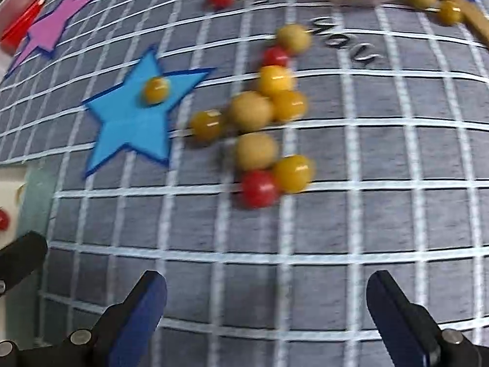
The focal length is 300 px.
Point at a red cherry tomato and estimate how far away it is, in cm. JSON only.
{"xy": [257, 185], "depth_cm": 16.3}
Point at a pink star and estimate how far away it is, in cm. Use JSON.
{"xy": [46, 31], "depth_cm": 32.4}
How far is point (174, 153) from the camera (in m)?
0.199
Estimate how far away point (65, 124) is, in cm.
23.6
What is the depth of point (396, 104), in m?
0.180
